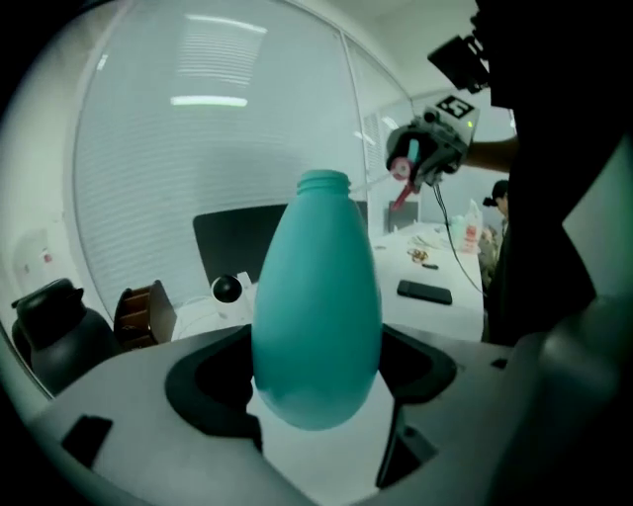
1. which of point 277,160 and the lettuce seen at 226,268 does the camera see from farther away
Not in frame.
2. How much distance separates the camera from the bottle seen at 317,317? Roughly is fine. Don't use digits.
Four centimetres.
